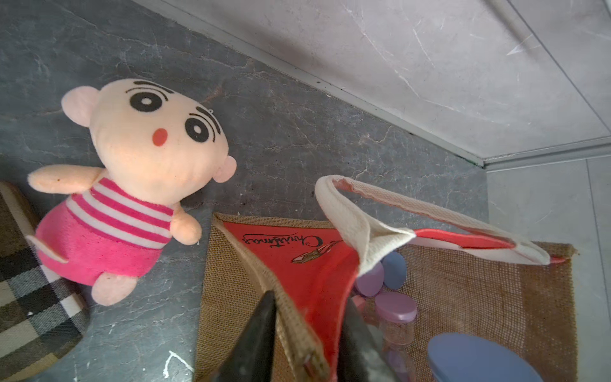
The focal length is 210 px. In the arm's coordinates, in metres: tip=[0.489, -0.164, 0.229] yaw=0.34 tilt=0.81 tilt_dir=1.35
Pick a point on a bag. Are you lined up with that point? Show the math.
Bag: pixel (499, 300)
Going straight down, the gripper lands at: (229, 256)
Error right in the picture ≈ 0.207 m
Error up in the picture ≈ -0.031 m
Picture right, in the arm's axes = (cos(yaw), sin(yaw)) = (cos(0.34), sin(0.34)) = (0.943, 0.333)
Picture up, in the arm's axes = (-sin(yaw), cos(yaw)) = (-0.333, 0.943)
Move = error right × picture right + error up × picture up = 0.207 × (0.943, 0.333) + (-0.031) × (-0.333, 0.943) = (0.206, 0.040) m
Target = tip + move = (0.489, -0.164) + (0.206, 0.040) = (0.695, -0.124) m
Length of the move = √(0.206² + 0.040²) = 0.210 m
Lined up (within 0.02 m)? 0.210 ≥ 0.02, so no
